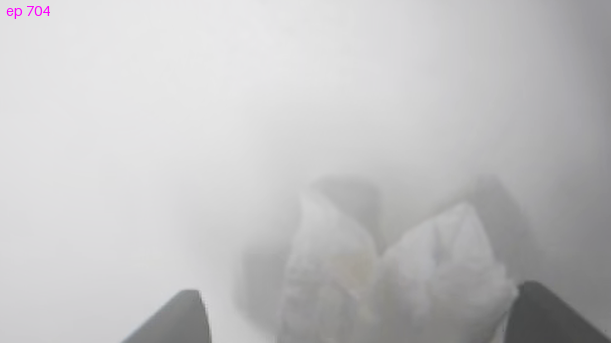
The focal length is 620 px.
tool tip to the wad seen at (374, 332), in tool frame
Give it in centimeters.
right by 0.3cm, up by 0.1cm, forward by 0.0cm

